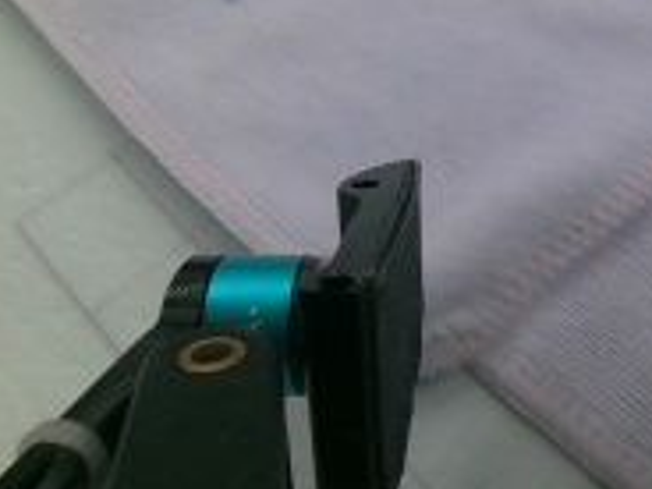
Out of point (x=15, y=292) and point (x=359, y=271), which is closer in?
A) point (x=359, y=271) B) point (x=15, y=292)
A
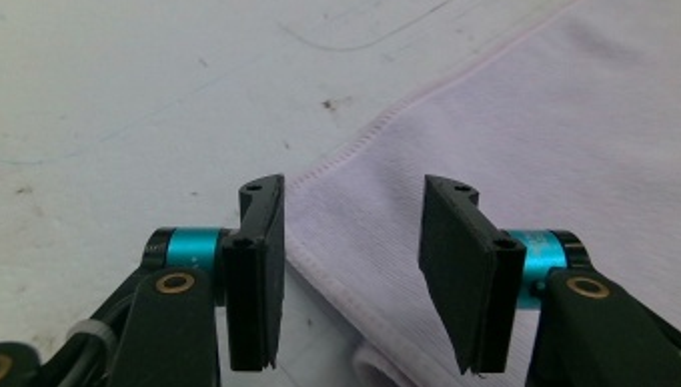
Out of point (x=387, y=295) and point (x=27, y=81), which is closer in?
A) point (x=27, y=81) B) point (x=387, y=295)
B
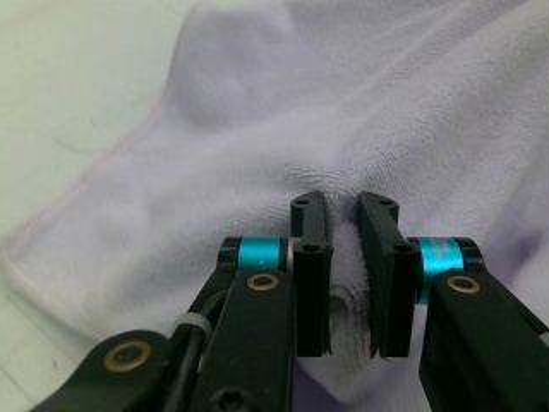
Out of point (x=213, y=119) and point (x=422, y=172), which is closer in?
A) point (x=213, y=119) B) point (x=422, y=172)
B
